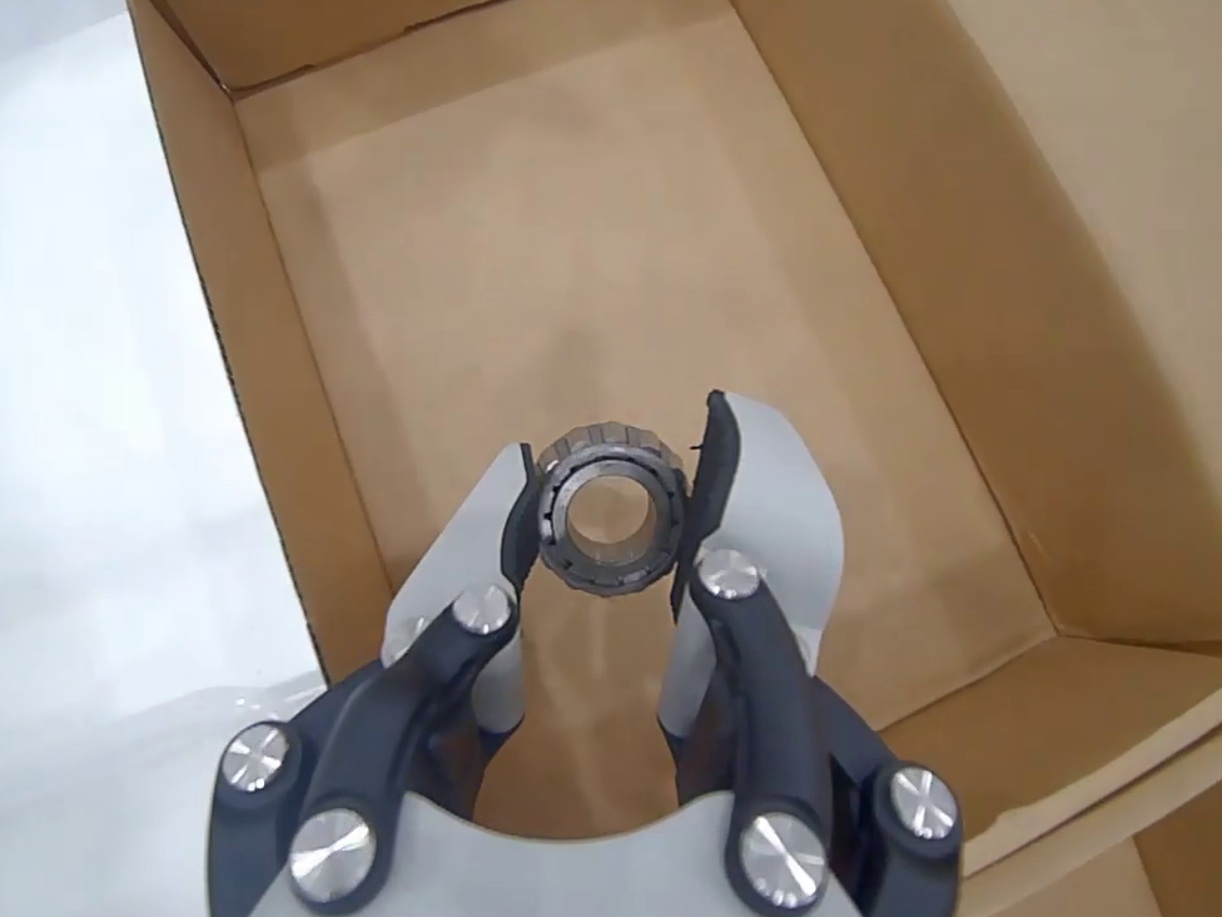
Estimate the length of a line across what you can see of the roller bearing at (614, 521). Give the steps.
Real size ≈ 3.5 cm
Opposite edges: (611, 422), (617, 595)
Size in pixels = √((617 − 611)² + (595 − 422)²) = 173 px
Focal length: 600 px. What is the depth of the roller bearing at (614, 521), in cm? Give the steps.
Distance from the camera = focal length × real size ÷ size in pixels = 600 × 3.5 ÷ 173 = 12.1 cm
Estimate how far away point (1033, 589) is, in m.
0.188
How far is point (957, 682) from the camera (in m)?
0.184
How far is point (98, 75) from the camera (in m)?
0.232
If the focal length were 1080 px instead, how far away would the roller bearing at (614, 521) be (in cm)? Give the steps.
Distance from the camera = focal length × real size ÷ size in pixels = 1080 × 3.5 ÷ 173 = 21.8 cm
